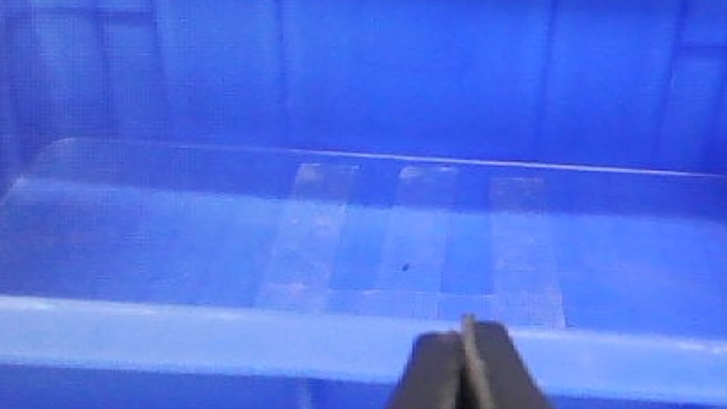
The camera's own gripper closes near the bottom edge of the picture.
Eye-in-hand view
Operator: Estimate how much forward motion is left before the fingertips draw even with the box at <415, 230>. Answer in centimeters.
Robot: ~27.2 cm
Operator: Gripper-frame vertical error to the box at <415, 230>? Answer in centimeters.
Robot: 10.5 cm down
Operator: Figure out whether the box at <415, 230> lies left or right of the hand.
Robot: left
